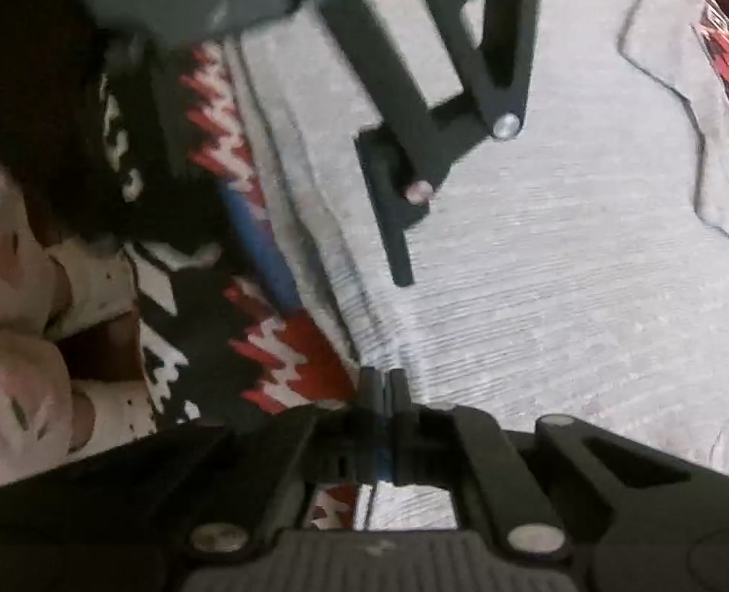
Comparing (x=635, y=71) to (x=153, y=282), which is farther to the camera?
(x=635, y=71)

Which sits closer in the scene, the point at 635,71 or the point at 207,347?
the point at 207,347

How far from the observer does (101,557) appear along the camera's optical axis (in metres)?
0.051

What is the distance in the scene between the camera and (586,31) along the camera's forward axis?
11.05 inches

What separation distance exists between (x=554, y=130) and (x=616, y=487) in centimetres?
22.4

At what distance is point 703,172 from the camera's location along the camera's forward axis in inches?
11.46

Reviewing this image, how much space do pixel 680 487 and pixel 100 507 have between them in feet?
0.253

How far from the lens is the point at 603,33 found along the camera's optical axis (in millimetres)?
287

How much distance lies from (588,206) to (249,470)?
0.225 meters

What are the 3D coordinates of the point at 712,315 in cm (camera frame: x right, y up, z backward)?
(20.1, -1.5, -26.5)

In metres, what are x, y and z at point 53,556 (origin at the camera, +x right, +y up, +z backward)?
(-0.036, -0.031, -0.050)

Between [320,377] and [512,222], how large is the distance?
0.354 feet

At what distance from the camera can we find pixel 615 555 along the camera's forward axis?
0.169ft

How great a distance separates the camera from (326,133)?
20.8 cm

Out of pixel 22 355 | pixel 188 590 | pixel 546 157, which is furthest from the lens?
pixel 22 355

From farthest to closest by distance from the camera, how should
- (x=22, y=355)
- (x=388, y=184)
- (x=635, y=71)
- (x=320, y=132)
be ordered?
(x=22, y=355) > (x=635, y=71) > (x=320, y=132) > (x=388, y=184)

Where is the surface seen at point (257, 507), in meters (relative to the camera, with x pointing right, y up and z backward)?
(-0.014, -0.027, -0.065)

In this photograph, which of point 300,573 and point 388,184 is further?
point 388,184

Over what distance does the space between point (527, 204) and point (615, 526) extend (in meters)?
0.196

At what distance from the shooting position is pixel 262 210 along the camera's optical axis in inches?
7.77

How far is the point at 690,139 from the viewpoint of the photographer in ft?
0.975

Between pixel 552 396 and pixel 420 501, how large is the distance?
0.074 meters

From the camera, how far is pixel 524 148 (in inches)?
9.47
